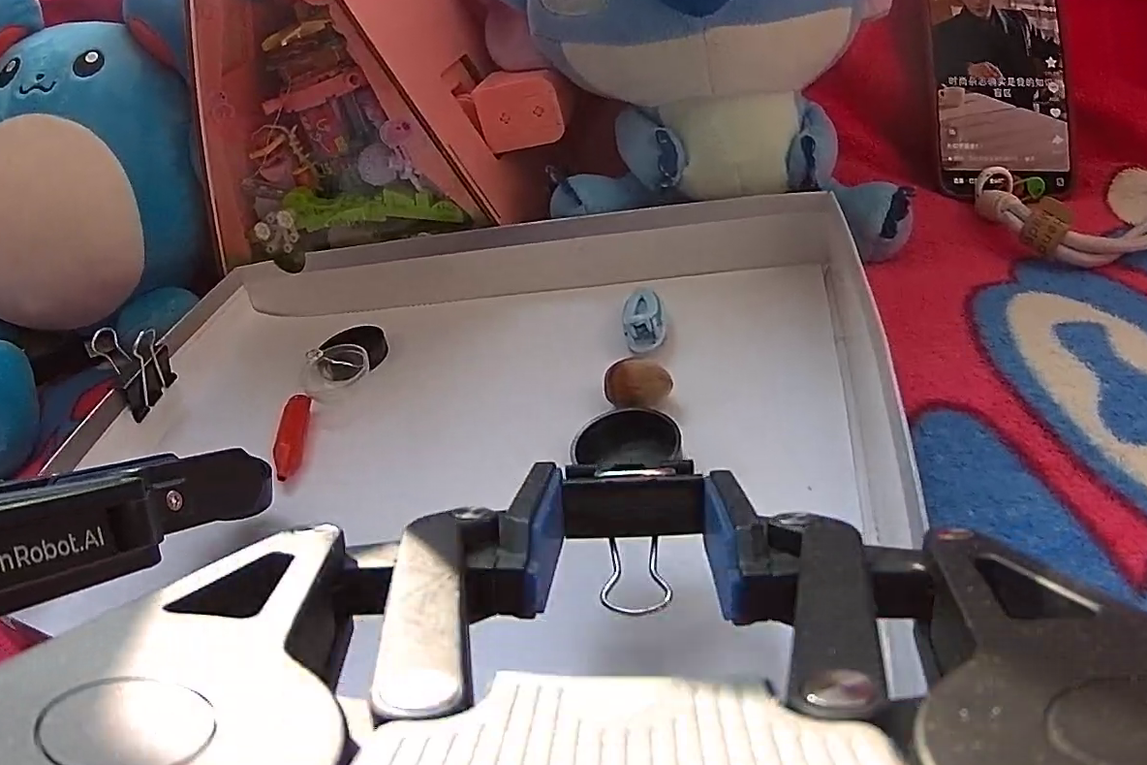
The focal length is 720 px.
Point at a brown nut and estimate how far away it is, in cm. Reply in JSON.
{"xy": [632, 384], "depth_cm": 23.3}
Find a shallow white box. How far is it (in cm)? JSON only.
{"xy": [503, 323], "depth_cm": 30.2}
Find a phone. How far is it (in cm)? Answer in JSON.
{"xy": [998, 95], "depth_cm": 32.3}
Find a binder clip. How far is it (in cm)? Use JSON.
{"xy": [142, 375], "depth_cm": 26.2}
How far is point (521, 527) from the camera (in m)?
0.103
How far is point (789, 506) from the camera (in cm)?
19.4
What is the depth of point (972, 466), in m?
0.192
